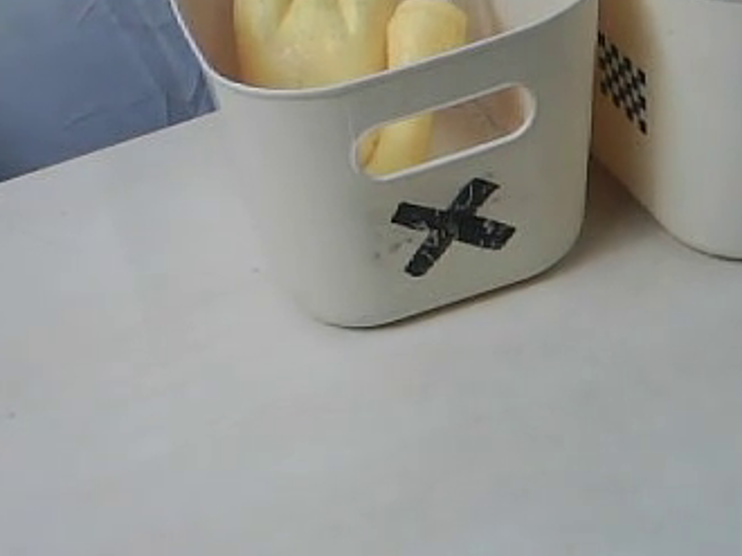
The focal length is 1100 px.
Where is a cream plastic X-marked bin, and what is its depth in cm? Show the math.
Location: (365, 253)
Edge pixels: (221, 110), (590, 110)
Span in pixels = 590 − 221 = 369 px
Real span ≈ 16.2 cm
Depth = focal length × real span ÷ span in pixels = 1100 × 16.2 ÷ 369 = 48.3 cm
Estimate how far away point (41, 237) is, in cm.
65.1
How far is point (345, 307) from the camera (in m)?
0.530
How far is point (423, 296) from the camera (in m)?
0.527
